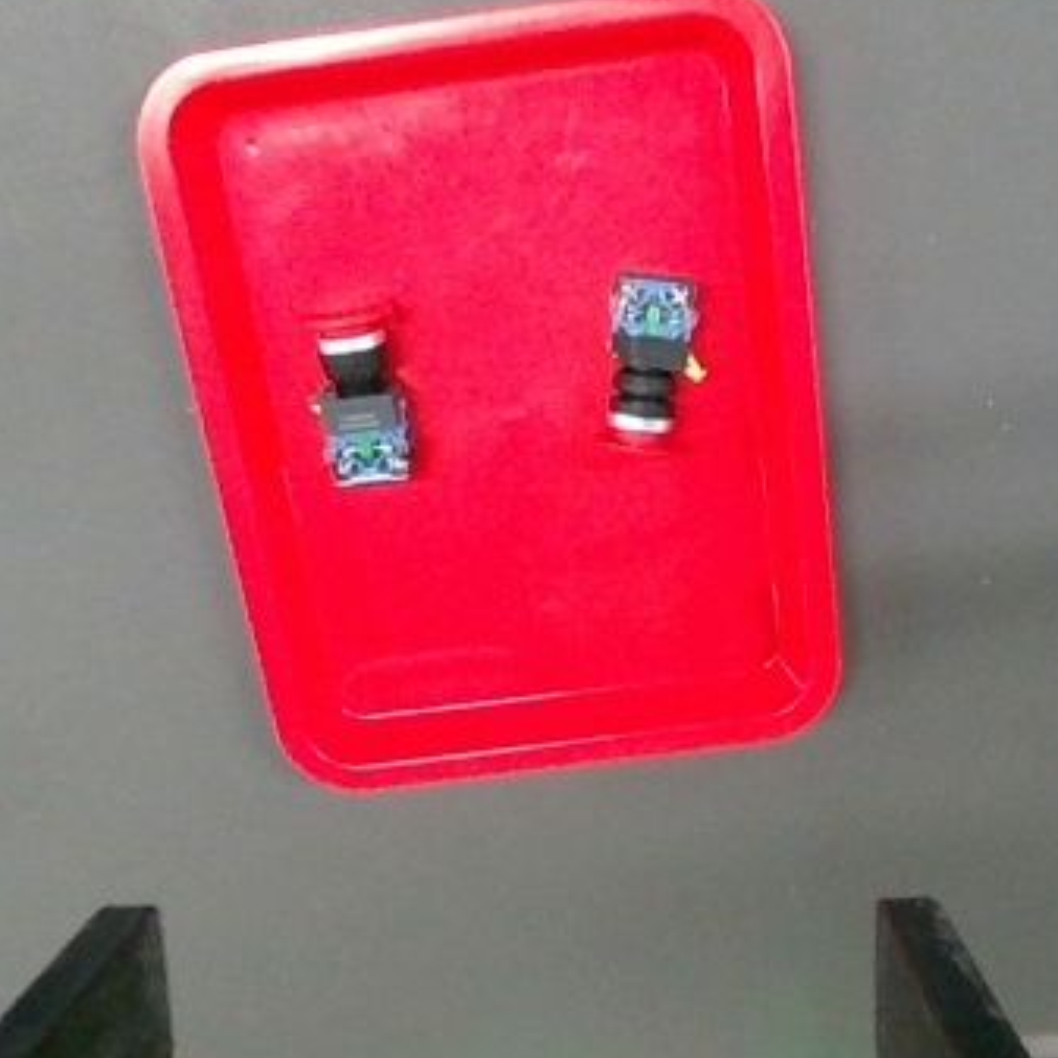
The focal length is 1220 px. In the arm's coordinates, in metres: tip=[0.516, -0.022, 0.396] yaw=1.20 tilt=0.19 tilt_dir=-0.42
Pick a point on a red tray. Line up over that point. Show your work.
Red tray: pixel (569, 594)
Where the gripper would land: (586, 419)
Offset right in the image ~ -0.010 m
Offset up in the image ~ -0.084 m
Image right, in the arm's axes = (cos(yaw), sin(yaw)) = (cos(1.20), sin(1.20)) = (0.362, 0.932)
Image up, in the arm's axes = (-sin(yaw), cos(yaw)) = (-0.932, 0.362)
Move = offset right * image right + offset up * image up = -0.010 * (0.362, 0.932) + (-0.084) * (-0.932, 0.362) = (0.075, -0.040) m
Target = tip + move = (0.516, -0.022) + (0.075, -0.040) = (0.591, -0.062) m
Length of the move = sqrt(0.075**2 + (-0.040)**2) = 0.085 m
Lined up before the move (within 0.02 m)? 0.085 >= 0.02, so no
